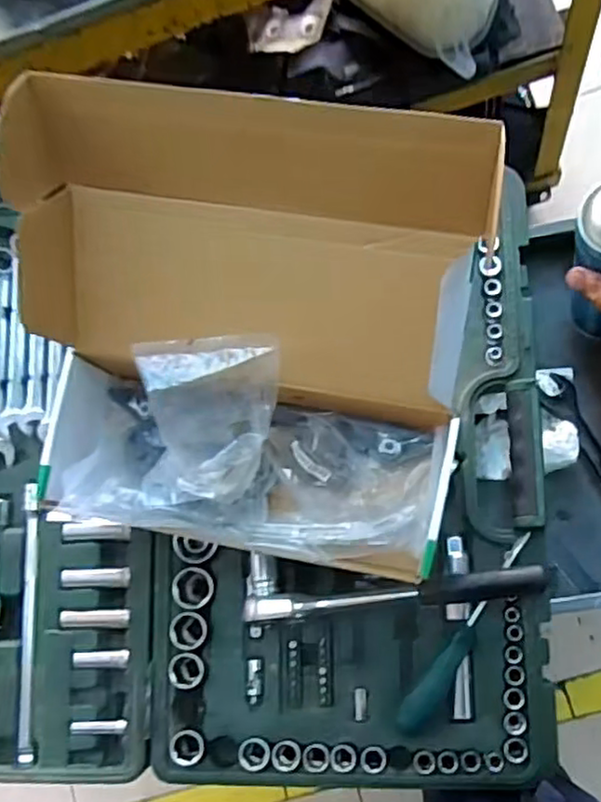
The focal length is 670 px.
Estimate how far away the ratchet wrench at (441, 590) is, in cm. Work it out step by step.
Opposite edges: (245, 589), (545, 589)
True size across the view ≈ 23.8 cm
Apparent size = 545 - 245 = 300 px
Distance from the camera = focal length · true size / apparent size = 670 · 23.8 / 300 = 53.2 cm
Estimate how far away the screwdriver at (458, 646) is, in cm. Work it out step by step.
Opposite edges: (530, 540), (399, 730)
True size across the view ≈ 18.6 cm
Apparent size = √((530 - 399)² + (730 - 540)²) = 231 px
Distance from the camera = focal length · true size / apparent size = 670 · 18.6 / 231 = 53.9 cm
